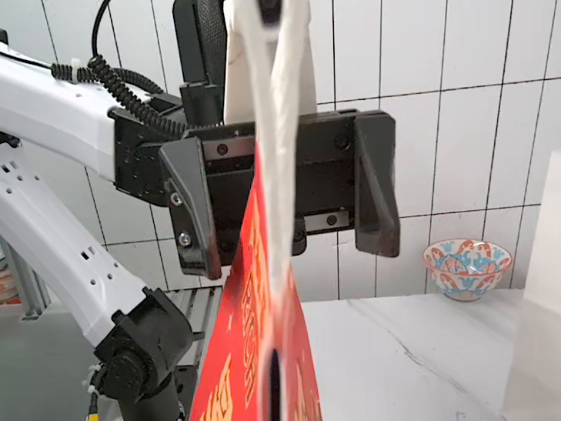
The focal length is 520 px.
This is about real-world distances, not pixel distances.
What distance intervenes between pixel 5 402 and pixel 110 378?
22.6 cm

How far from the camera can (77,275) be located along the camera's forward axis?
0.469 metres

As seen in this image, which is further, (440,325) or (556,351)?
(440,325)

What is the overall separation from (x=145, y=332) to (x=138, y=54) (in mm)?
369

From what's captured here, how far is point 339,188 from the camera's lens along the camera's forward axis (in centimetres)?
28.7

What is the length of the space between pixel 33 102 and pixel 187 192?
0.272 m

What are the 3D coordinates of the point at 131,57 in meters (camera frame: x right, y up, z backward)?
(-0.191, 0.176, -0.694)

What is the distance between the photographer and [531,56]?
0.706 metres

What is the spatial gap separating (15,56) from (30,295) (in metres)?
0.435

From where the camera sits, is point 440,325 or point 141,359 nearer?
point 141,359

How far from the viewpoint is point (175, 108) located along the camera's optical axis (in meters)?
0.401

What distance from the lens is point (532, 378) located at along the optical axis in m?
0.485

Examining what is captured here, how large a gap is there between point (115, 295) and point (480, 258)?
52.8 cm

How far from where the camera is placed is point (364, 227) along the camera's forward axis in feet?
0.891

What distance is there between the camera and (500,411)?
1.765ft

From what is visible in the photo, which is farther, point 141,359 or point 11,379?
point 11,379

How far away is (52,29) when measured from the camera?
681 millimetres

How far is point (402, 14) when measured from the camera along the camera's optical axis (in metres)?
0.686

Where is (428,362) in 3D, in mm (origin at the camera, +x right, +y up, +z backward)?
(182, -178, -623)

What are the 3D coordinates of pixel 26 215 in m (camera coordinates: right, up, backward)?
(-0.232, -0.007, -0.472)

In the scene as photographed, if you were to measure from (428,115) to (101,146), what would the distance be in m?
0.465
